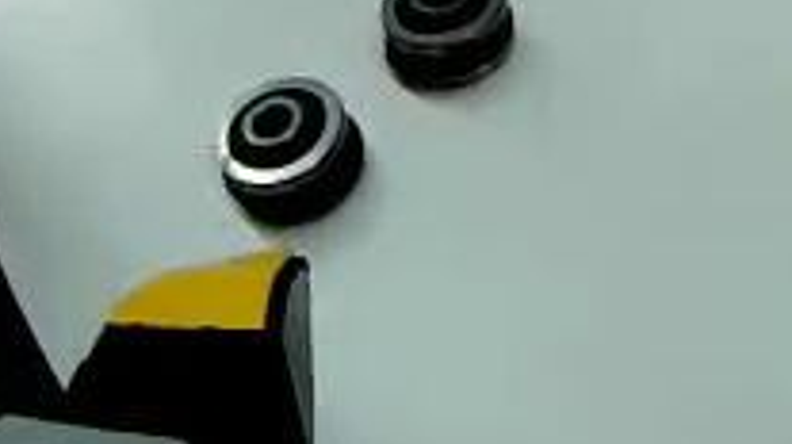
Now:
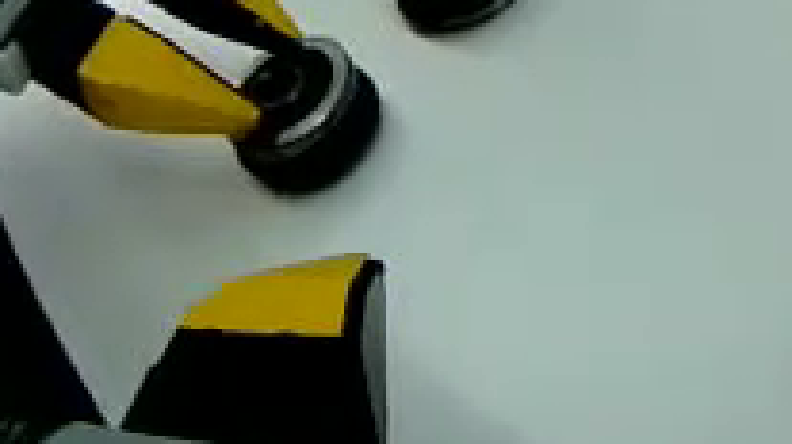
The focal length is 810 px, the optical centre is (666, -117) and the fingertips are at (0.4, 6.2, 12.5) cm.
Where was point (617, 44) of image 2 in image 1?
[601, 119]
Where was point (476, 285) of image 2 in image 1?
[451, 337]
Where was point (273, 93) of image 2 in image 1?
[268, 130]
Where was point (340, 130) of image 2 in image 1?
[328, 175]
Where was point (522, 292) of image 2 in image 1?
[494, 349]
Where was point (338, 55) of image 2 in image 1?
[331, 101]
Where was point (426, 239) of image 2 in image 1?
[403, 288]
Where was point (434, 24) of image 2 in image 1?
[422, 81]
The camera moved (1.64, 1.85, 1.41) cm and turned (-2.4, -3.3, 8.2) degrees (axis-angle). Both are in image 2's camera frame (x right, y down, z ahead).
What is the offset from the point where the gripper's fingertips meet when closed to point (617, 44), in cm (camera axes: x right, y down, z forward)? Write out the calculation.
Match in image 1: (601, 119)
Lens distortion: small
With the camera's turn undone = (601, 119) rotated by (2.4, 3.3, -8.2) degrees = (680, 86)
Disparity in x = 680 - 617 = 63 px
Pixels from centre = 680 - 666 = 14 px
Depth = (focal length · move right - pixels from centre · move ahead) / disparity = (810 · 1.64 - 14 · 1.41) / 63 = (1328.4 - 19.74) / 63 = 1308.66 / 63 = 20.8 cm
Right of the camera = (x - centre x) · depth / focal length = (617 - 666) · 20.8 / 810 = -1.3 cm
Down from the camera = (y - centre y) · depth / focal length = (44 - (-117)) · 20.8 / 810 = 4.1 cm
Offset = (right, down, depth) - fingertips = (-1.3, 4.1, 20.8) - (0.4, 6.2, 12.5) = (-1.7, -2.1, 8.3) cm
Would the fingertips close on that exact spot? no
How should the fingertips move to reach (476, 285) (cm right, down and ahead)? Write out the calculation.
Match in image 1: (451, 337)
Lens distortion: noticeable, but triangulation still works here
With the camera's turn undone = (451, 337) rotated by (2.4, 3.3, -8.2) degrees = (566, 310)
Disparity in x = 566 - 476 = 90 px
Pixels from centre = 566 - 666 = -100 px
Depth = (focal length · move right - pixels from centre · move ahead) / disparity = (810 · 1.64 - (-100) · 1.41) / 90 = (1328.4 - (-141)) / 90 = 1469.4 / 90 = 16.3 cm
Right of the camera ≈ -4.3 cm
Down from the camera ≈ 9.1 cm
Offset = (right, down, depth) - fingertips = (-4.3, 9.1, 16.3) - (0.4, 6.2, 12.5) = (-4.7, 2.9, 3.8) cm
Would the fingertips close on that exact spot? no
